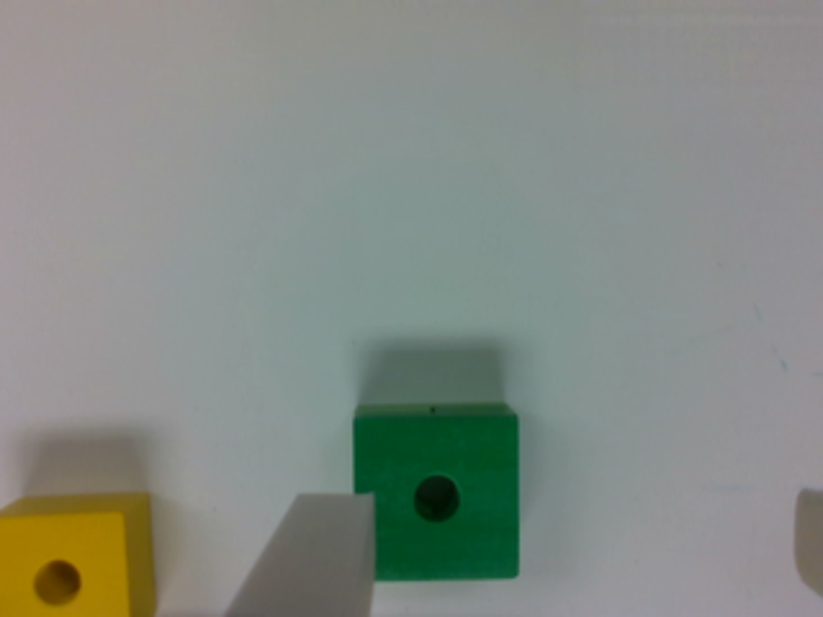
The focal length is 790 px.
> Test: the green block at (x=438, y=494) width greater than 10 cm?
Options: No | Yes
No
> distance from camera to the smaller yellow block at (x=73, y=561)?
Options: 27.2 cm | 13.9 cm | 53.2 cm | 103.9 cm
27.2 cm
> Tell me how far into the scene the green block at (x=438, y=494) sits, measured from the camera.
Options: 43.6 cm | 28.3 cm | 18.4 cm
28.3 cm
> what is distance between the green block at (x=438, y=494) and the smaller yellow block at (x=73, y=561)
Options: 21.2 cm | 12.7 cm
12.7 cm
